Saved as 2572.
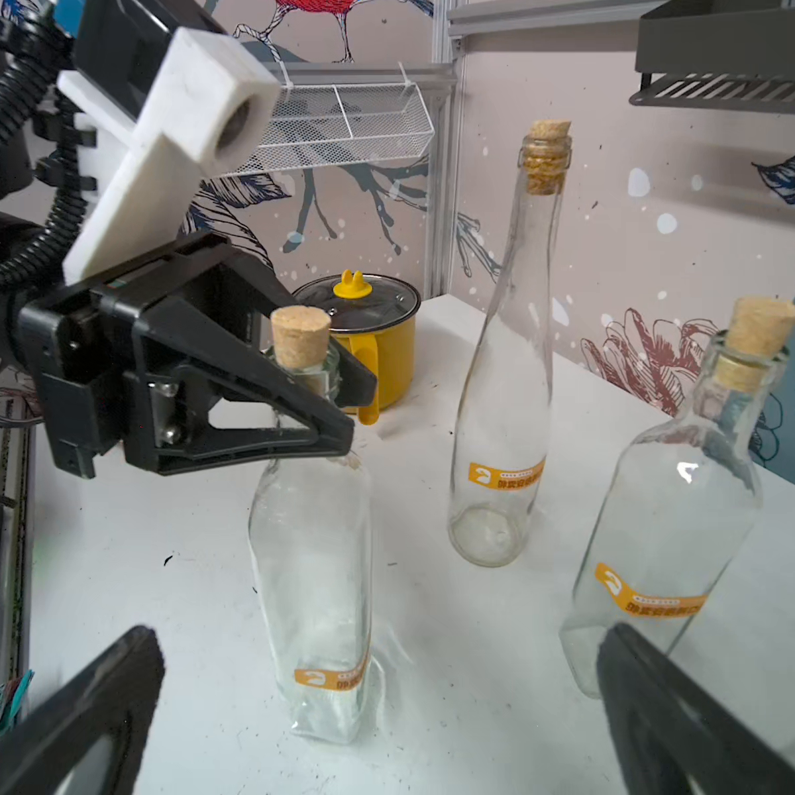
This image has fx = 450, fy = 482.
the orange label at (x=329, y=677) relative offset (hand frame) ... left by 3 cm / down by 16 cm / forward by 10 cm
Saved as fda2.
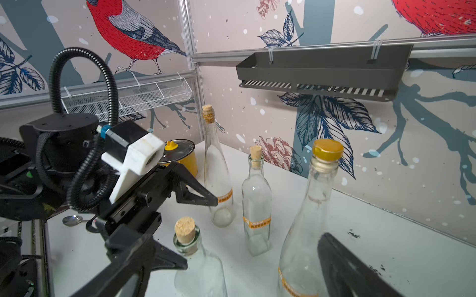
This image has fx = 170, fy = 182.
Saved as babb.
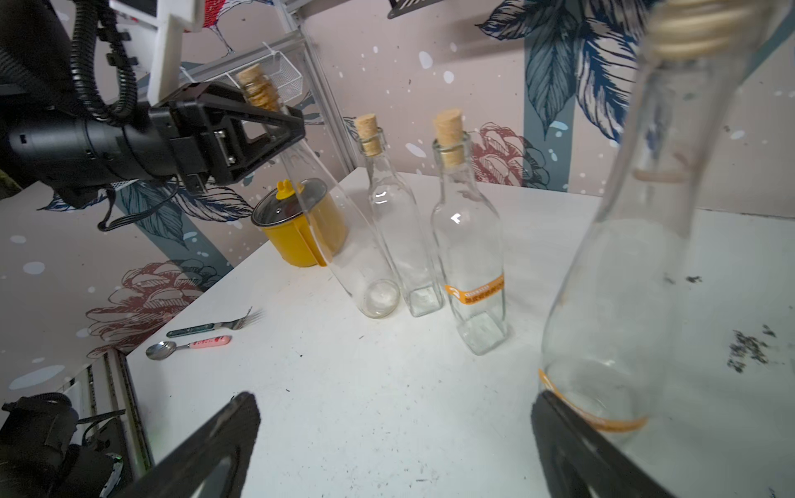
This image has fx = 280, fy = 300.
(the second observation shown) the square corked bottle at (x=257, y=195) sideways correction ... right by 4 cm
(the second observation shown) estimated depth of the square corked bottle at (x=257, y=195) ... 33 cm
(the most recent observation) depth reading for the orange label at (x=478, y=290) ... 28 cm
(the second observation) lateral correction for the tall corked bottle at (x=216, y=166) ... left
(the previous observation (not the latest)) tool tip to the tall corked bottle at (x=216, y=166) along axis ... 28 cm
